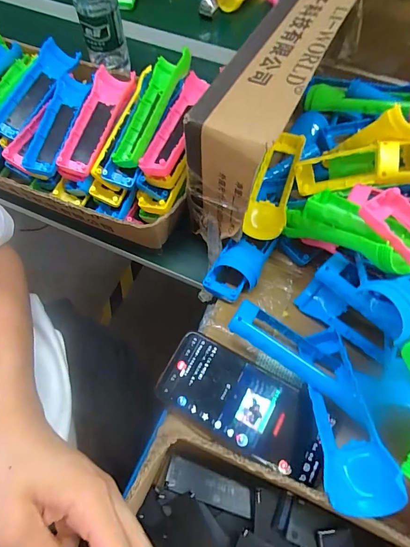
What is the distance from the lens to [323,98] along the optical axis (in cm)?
51.4

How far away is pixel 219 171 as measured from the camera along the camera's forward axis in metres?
0.326

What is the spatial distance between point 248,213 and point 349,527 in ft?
1.000

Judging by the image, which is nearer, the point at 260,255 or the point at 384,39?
the point at 260,255

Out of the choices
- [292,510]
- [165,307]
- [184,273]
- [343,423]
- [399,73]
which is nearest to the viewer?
[292,510]

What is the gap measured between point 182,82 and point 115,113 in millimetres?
92

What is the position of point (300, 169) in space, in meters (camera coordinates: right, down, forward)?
(0.110, -0.123, 0.411)

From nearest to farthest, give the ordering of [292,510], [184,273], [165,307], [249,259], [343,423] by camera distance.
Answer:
[292,510], [343,423], [249,259], [184,273], [165,307]

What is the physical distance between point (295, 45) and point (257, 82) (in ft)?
0.199

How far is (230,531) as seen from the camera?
29.2 cm

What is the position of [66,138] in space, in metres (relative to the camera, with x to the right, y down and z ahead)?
(-0.172, -0.168, 0.413)

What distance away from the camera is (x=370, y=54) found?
518 millimetres

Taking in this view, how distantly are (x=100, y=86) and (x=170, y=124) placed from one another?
0.404ft

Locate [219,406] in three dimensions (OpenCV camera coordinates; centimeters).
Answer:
(1.3, 12.7, 33.6)

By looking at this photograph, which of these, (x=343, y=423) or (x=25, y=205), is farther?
(x=25, y=205)

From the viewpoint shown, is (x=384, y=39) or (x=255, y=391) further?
(x=384, y=39)

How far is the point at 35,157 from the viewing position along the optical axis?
42.1 centimetres

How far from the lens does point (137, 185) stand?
40.4 centimetres

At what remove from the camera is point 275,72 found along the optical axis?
30.9 cm

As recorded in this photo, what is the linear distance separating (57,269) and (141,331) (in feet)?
1.347

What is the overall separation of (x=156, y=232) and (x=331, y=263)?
199 millimetres

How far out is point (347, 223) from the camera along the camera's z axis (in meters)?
0.325

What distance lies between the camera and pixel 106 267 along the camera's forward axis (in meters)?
1.329
